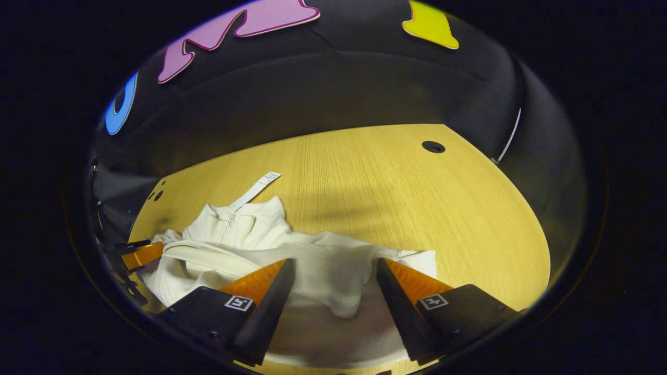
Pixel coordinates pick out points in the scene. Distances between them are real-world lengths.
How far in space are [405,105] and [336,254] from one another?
411 millimetres

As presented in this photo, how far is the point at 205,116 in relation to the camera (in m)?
0.279

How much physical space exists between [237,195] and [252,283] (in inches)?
9.16

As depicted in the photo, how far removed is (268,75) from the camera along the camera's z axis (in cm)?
25.1

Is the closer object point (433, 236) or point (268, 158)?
point (433, 236)

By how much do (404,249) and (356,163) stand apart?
18.6 cm

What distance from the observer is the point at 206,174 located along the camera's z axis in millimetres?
356

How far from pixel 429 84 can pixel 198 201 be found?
0.631m

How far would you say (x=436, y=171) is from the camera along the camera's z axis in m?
0.253

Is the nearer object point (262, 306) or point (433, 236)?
point (262, 306)

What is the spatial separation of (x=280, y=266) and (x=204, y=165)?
0.479 metres

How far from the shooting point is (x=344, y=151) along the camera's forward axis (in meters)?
0.328

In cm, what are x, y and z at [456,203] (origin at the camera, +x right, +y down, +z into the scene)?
(18.1, 2.0, 19.9)

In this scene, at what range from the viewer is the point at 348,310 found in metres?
0.117

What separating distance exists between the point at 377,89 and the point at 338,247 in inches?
14.59

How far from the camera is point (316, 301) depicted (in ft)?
0.424

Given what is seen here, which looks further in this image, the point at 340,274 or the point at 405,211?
the point at 405,211

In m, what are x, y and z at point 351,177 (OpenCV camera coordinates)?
(0.028, -0.025, 0.269)

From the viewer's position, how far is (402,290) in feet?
0.281

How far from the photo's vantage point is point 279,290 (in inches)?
3.75

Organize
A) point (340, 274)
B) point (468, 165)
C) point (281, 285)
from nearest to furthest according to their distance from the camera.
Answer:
point (281, 285), point (340, 274), point (468, 165)

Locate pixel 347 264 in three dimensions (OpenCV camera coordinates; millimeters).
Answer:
(13, 83, 151)

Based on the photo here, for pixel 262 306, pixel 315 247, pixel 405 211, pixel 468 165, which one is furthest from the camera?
pixel 468 165
